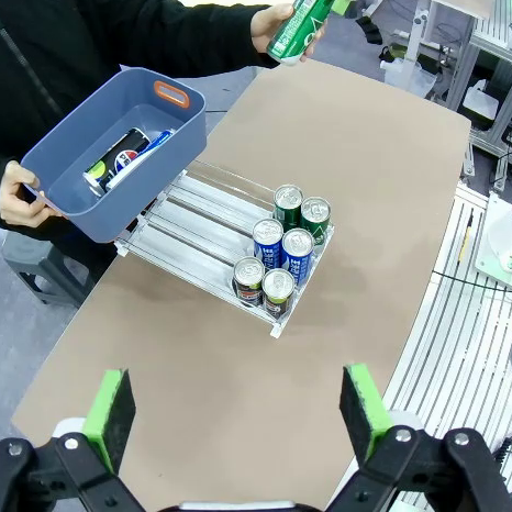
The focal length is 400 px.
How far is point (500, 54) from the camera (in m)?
1.322
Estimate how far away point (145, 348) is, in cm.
71.8
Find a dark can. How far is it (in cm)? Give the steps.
Pixel: (278, 281)
Endpoints: (264, 294), (291, 294)
Size in the image = 291 - 264 = 27 px
Real size ≈ 4.3 cm
Depth = focal length × real size / size in the image = 400 × 4.3 / 27 = 63.7 cm
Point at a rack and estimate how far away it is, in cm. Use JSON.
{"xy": [193, 232], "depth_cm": 81.7}
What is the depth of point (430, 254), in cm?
75.4
